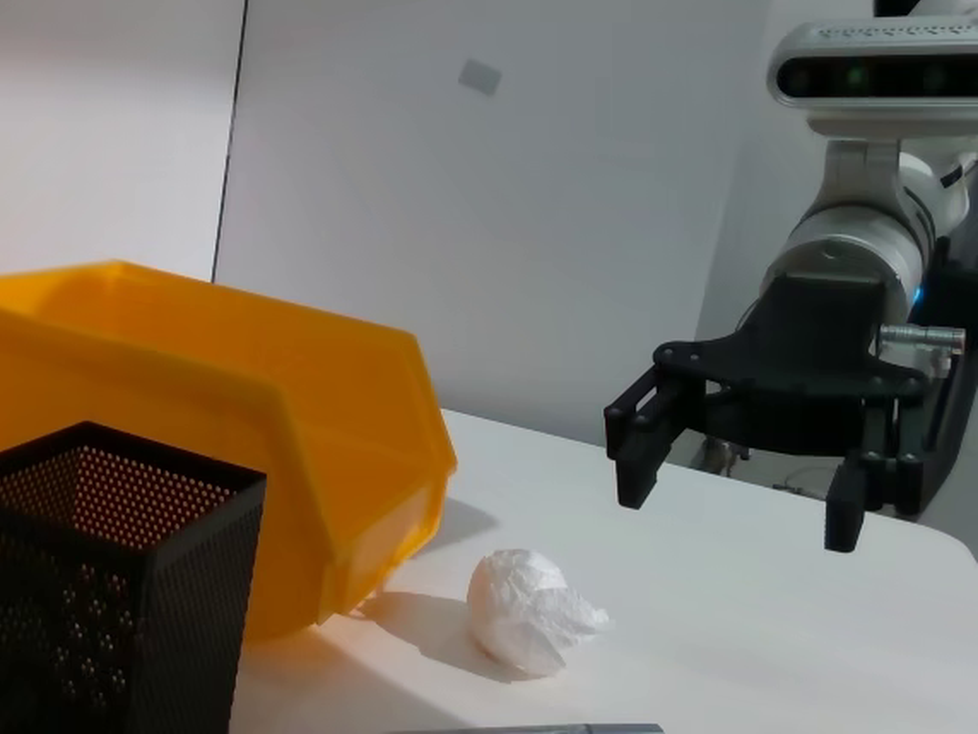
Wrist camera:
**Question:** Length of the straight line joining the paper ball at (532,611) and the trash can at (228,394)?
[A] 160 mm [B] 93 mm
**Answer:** [A] 160 mm

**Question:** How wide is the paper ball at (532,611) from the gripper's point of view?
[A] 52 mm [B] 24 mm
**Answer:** [A] 52 mm

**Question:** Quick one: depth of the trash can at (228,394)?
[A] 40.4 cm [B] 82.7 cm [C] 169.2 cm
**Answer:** [A] 40.4 cm

